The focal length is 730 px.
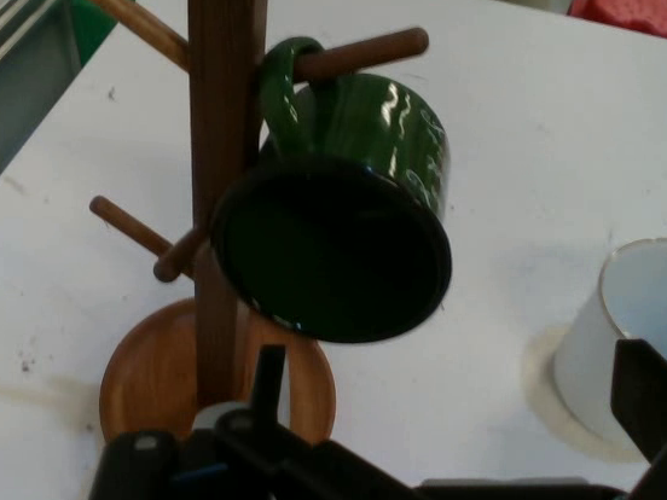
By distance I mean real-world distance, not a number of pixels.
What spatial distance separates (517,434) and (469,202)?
0.677 ft

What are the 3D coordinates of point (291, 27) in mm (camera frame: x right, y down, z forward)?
(-43, -229, 746)

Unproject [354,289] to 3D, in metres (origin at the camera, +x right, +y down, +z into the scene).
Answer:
(0.009, 0.016, 0.306)

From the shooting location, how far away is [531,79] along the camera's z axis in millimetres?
734

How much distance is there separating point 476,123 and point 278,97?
0.46 meters

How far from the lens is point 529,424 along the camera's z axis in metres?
0.49

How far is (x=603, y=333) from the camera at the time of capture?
0.44 meters

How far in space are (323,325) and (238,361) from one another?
13.0 centimetres

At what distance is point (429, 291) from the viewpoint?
0.904ft

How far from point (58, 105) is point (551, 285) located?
0.44 m

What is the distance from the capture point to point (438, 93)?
0.70 metres

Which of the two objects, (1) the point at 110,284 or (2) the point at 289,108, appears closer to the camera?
(2) the point at 289,108

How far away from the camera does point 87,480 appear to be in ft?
1.43

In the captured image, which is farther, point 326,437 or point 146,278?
point 146,278

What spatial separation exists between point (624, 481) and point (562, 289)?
0.15 meters

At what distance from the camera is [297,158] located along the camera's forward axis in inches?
10.11

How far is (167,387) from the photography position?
1.526 feet

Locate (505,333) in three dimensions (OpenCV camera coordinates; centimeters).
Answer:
(12.5, 6.1, 53.6)

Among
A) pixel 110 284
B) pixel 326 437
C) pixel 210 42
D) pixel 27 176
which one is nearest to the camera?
pixel 210 42

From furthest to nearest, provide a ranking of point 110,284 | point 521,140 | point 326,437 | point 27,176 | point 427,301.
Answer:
point 521,140, point 27,176, point 110,284, point 326,437, point 427,301

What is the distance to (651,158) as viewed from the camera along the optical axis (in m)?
0.68

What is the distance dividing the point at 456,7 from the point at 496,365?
44.8cm
